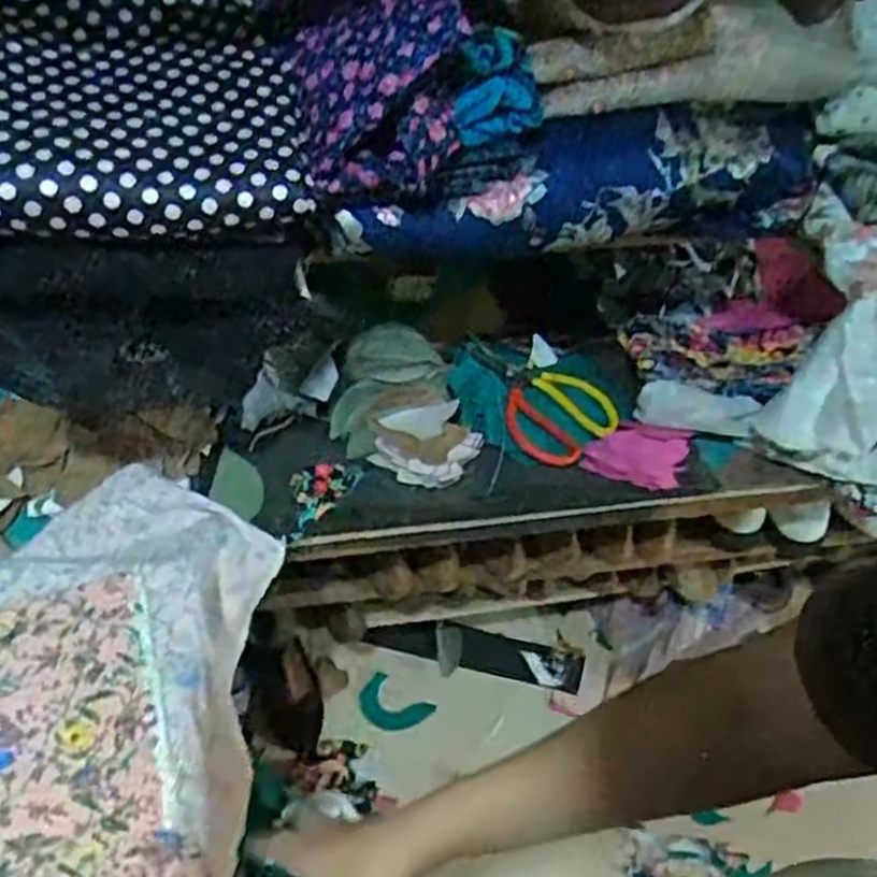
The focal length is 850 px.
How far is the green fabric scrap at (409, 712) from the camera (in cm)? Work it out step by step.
Edges: (362, 687), (421, 722)
Actual span ≈ 10.9 cm
Span in pixels = √((421 − 362)² + (722 − 687)²) = 69 px
Depth = focal length × actual span / span in pixels = 850 × 10.9 / 69 = 134.3 cm
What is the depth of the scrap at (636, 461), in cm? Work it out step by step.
Edges: (586, 445), (680, 469)
Actual span ≈ 10.2 cm
Span in pixels = √((680 − 586)² + (469 − 445)²) = 97 px
Depth = focal length × actual span / span in pixels = 850 × 10.2 / 97 = 89.4 cm
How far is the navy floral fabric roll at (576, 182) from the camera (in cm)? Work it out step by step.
Edges: (332, 218), (816, 173)
Actual span ≈ 41.3 cm
Span in pixels = √((816 − 332)² + (218 − 173)²) = 486 px
Depth = focal length × actual span / span in pixels = 850 × 41.3 / 486 = 72.2 cm
